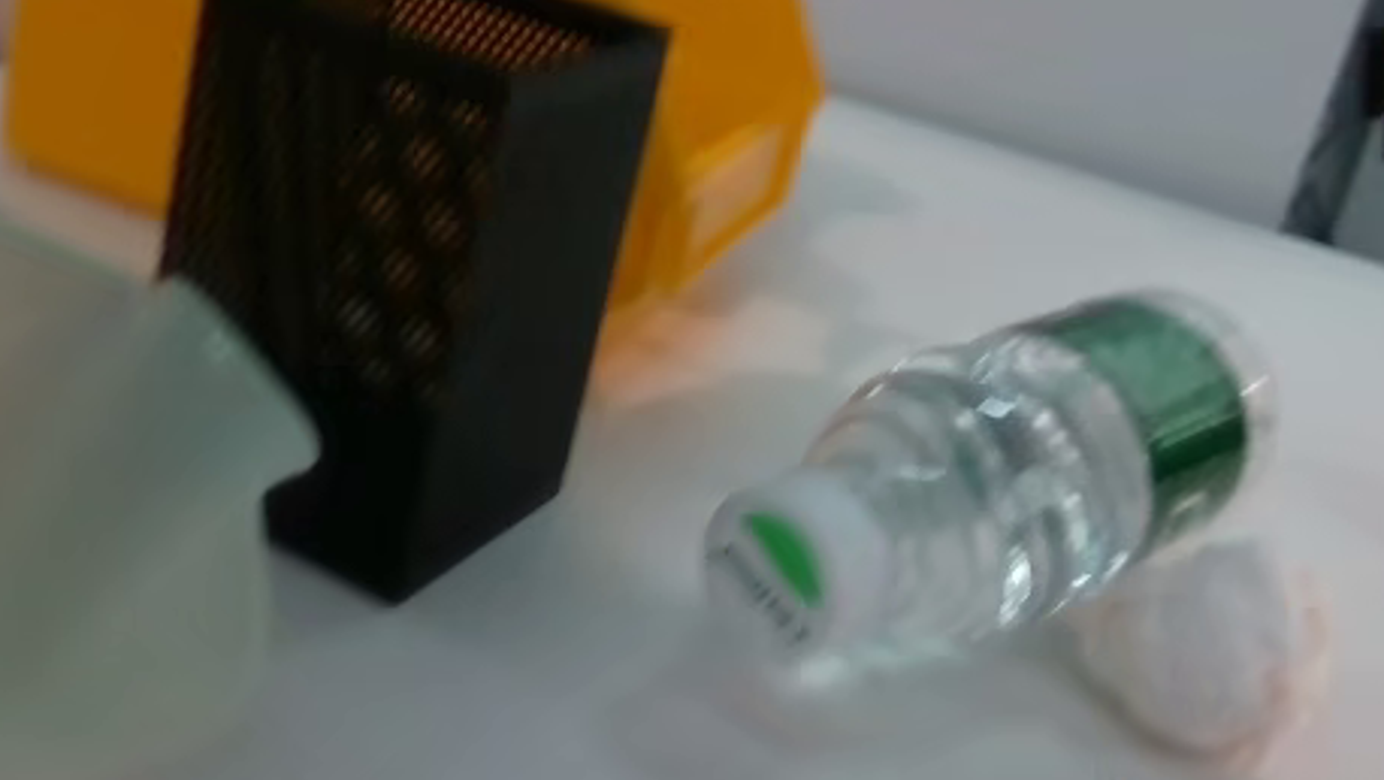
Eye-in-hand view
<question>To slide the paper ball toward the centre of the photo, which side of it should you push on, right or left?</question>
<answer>right</answer>
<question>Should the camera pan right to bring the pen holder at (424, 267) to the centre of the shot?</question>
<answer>no</answer>
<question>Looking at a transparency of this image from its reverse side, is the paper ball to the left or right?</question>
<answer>left</answer>
